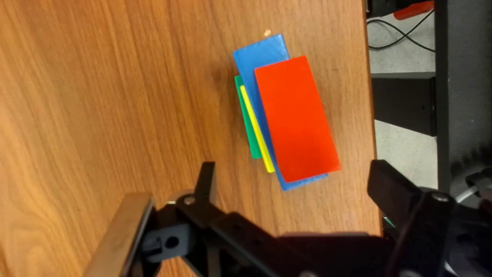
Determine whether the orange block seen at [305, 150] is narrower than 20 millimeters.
No.
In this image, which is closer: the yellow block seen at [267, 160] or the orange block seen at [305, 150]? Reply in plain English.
The nearer one is the orange block.
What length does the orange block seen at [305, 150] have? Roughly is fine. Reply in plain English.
Around 64 millimeters long.
